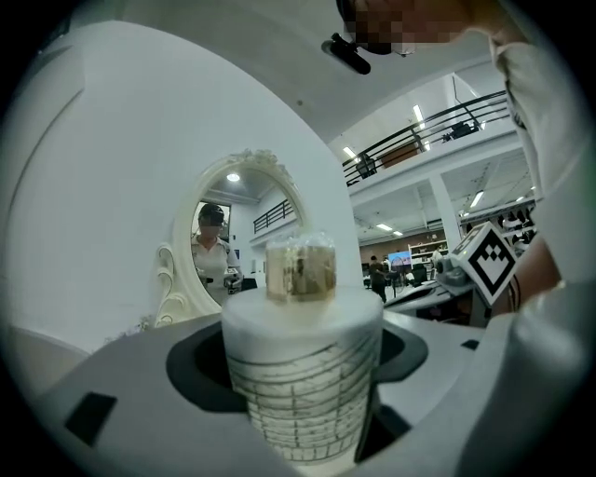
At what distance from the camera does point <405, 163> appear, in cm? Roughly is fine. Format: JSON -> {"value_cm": 207}
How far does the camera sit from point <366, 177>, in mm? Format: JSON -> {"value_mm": 2932}
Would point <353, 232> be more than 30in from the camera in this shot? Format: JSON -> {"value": true}
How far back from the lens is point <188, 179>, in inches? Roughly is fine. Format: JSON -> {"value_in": 14}
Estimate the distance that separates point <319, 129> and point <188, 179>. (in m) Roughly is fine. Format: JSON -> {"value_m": 4.74}
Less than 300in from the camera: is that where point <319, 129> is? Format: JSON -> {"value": true}
